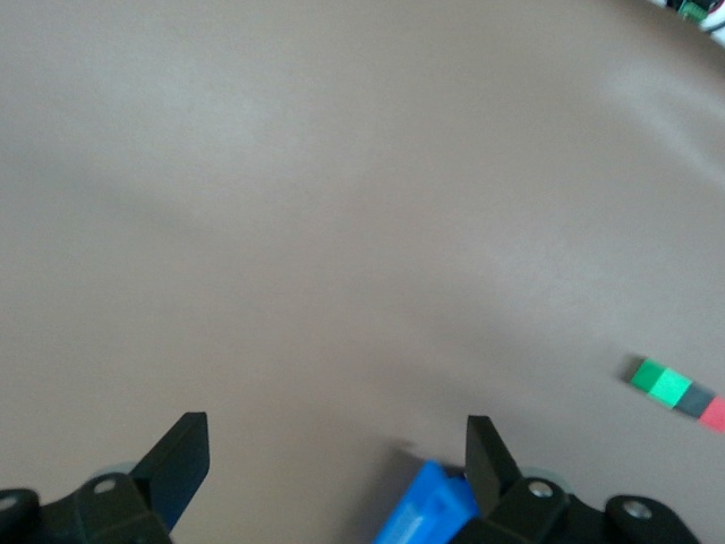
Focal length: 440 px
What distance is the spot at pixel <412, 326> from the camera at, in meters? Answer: About 0.489 meters
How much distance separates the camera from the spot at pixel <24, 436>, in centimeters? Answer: About 49.3 centimeters
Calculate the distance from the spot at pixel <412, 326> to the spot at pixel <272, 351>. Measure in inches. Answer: About 6.2 inches
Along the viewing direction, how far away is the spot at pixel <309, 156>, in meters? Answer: About 0.461 meters
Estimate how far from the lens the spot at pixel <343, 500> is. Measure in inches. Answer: About 20.2 inches
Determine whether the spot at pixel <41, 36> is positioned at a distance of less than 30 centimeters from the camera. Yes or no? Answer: No
